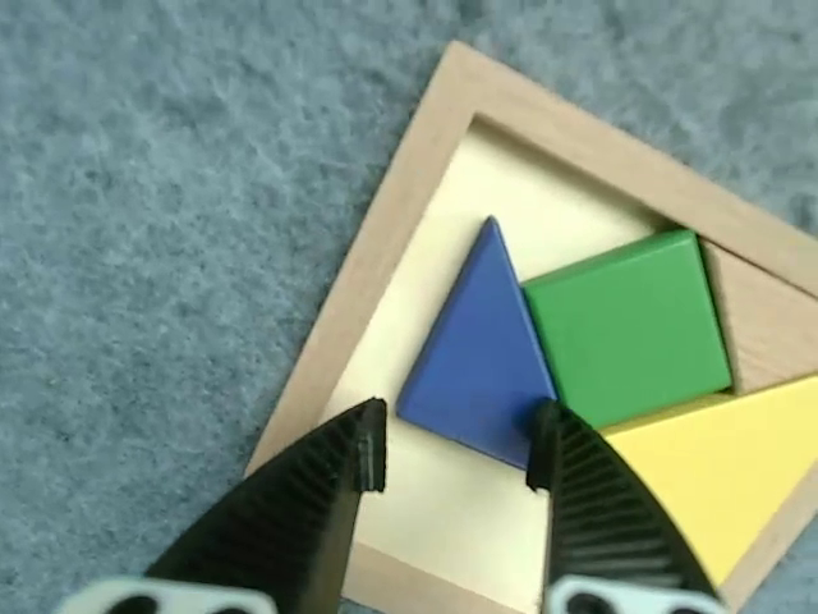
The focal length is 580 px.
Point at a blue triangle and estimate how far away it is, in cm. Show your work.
Location: (478, 356)
Endpoints: (439, 316), (546, 363)
Span in the image = sqrt((546 - 439)**2 + (363 - 316)**2) = 117 px
Real span ~ 2.4 cm
Distance from the camera = focal length * real span / span in the image = 580 * 2.4 / 117 = 11.9 cm
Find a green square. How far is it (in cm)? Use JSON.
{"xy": [626, 328], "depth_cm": 11.6}
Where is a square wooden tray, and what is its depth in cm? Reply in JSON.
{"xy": [372, 265], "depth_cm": 11.6}
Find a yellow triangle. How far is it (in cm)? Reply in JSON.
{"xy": [695, 468], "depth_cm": 12.6}
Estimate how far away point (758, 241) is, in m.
0.113
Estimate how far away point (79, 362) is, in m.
0.131
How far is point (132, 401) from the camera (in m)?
0.133
